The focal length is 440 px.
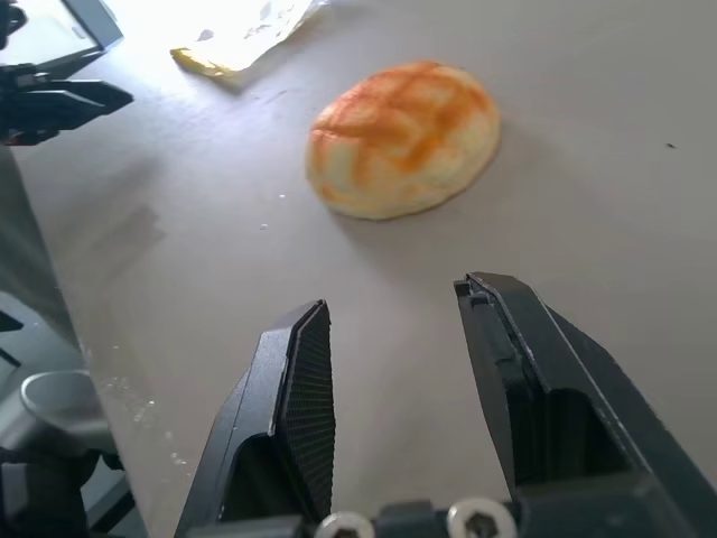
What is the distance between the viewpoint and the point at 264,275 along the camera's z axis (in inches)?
8.24

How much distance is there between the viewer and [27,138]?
344mm

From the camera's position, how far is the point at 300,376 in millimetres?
74

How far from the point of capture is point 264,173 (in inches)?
10.29

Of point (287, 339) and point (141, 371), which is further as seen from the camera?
point (141, 371)

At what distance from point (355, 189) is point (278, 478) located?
13.9cm

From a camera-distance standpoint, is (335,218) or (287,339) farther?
(335,218)

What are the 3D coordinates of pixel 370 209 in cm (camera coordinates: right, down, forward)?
(0.8, -2.6, 19.0)

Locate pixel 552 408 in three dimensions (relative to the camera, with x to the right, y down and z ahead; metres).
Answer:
(0.028, 0.019, 0.061)

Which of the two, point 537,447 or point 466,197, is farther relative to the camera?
point 466,197

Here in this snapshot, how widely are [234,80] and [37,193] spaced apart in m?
0.20

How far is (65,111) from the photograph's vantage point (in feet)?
1.12

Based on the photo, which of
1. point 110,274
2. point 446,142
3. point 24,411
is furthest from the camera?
point 24,411

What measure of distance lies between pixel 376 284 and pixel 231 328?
70 millimetres

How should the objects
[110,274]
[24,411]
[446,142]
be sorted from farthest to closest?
[24,411], [110,274], [446,142]

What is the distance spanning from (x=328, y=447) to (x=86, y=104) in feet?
1.21

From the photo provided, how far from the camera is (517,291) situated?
0.08m

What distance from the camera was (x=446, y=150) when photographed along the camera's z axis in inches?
6.99

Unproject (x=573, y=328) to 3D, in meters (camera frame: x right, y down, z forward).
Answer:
(0.035, 0.010, 0.070)

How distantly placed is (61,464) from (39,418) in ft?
0.15

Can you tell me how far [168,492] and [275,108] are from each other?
0.24 metres

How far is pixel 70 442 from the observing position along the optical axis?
1.289ft

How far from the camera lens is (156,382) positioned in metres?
0.20
